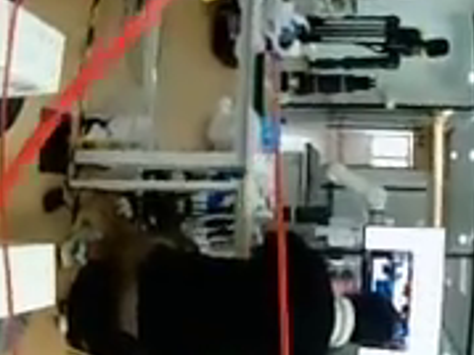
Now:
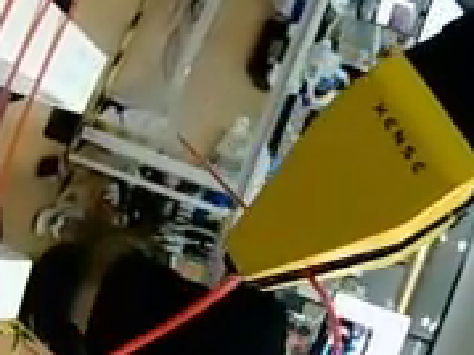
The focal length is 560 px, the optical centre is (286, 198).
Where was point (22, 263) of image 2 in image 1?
[45, 252]
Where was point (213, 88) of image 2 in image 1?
[186, 81]
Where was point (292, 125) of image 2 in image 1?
[269, 81]
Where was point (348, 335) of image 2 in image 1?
[390, 264]
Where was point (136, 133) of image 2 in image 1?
[127, 141]
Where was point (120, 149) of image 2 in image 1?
[117, 160]
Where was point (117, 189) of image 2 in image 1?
[127, 201]
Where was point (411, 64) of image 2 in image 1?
out of view
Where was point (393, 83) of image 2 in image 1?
out of view
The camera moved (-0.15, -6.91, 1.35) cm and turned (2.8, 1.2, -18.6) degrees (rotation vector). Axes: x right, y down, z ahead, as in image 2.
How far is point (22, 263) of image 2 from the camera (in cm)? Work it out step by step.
Same point in image 1: (45, 252)
Lens distortion: too large to triangulate
Depth ≈ 48.3 cm
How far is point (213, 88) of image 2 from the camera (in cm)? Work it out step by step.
Same point in image 1: (186, 81)
Lens distortion: small
Corrected for the turn = (186, 81) rotated by (-2.8, -1.2, 18.6) degrees = (213, 81)
Shift in y = 81 - 88 = -7 px, too small to triangulate
Depth ≈ 348.8 cm
